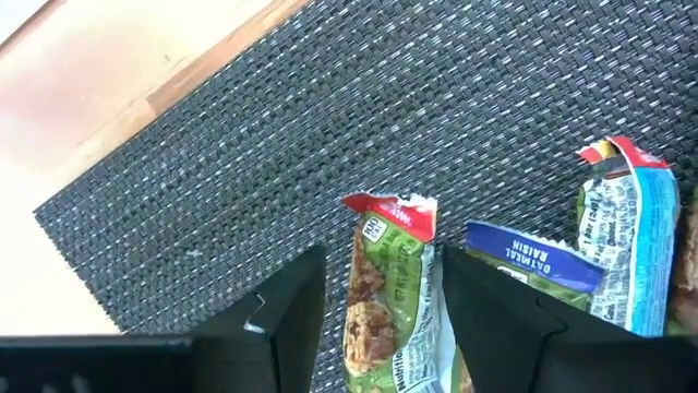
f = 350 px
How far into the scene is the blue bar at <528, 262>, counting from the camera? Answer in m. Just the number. 0.111
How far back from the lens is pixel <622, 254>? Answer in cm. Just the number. 9.7
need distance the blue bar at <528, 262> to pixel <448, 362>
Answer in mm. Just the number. 45
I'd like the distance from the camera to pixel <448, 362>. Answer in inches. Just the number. 4.9
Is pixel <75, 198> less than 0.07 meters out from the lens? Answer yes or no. no
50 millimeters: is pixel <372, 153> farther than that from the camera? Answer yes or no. yes
